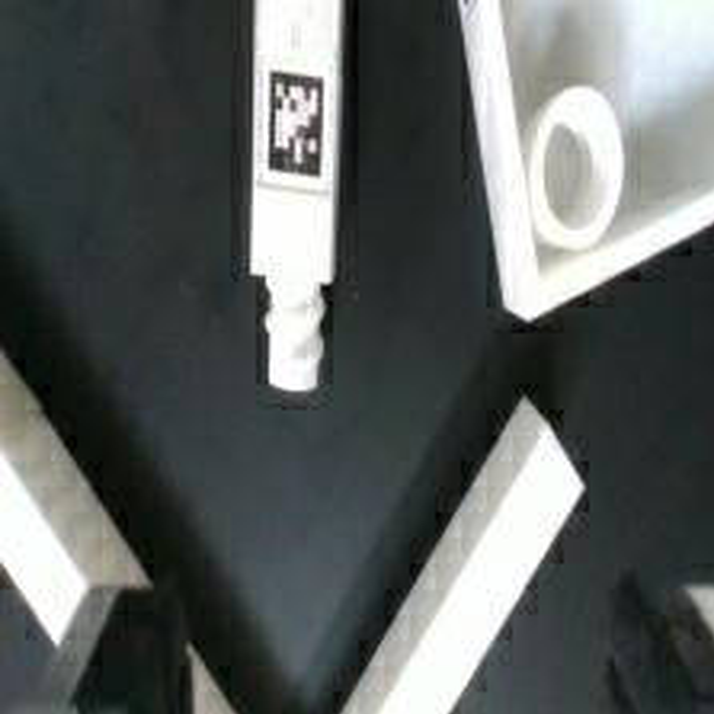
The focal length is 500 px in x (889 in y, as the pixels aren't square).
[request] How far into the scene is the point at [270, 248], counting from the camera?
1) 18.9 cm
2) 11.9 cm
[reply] 1
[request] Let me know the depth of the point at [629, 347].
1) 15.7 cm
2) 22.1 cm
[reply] 2
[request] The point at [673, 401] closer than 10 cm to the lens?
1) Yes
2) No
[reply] 2
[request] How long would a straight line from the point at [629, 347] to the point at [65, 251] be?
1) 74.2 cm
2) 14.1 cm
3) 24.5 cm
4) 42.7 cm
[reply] 3
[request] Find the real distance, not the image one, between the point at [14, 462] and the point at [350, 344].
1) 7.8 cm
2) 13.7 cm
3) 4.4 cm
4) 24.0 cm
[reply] 2
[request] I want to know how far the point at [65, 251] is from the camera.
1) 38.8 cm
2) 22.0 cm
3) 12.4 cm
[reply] 2
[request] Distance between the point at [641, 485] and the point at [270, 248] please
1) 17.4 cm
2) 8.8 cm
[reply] 1
